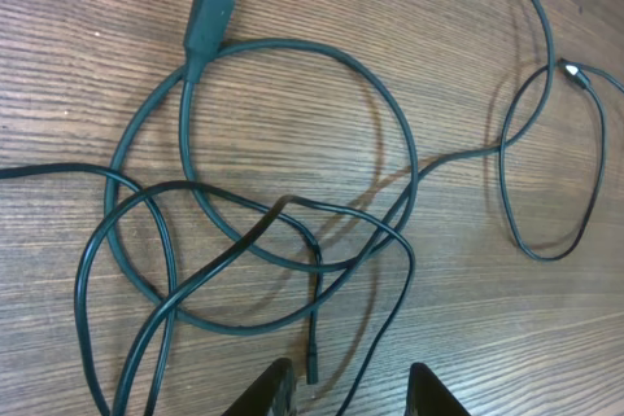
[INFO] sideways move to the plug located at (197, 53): 6.3 cm left.
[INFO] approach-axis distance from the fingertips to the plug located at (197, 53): 11.3 cm.
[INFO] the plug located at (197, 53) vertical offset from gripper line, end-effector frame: 6.4 cm up.
